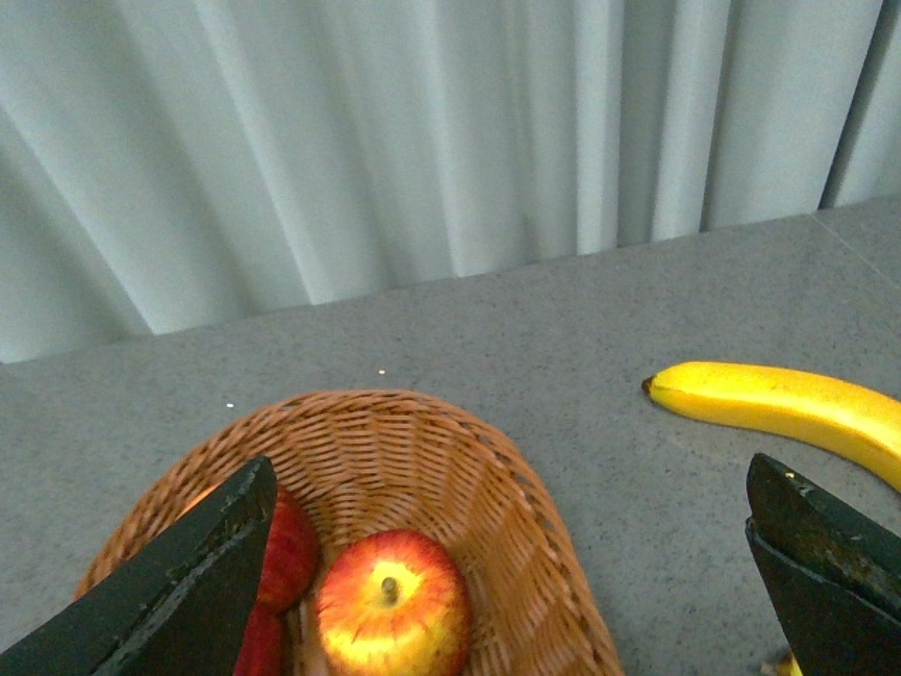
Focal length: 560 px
1. To keep clear of the banana at (834, 414), should the operator jog the gripper to the right or left, as seen in the camera image?
left
2. If the banana at (834, 414) is the target, which direction of camera turn would worsen the aim, right or left?
left
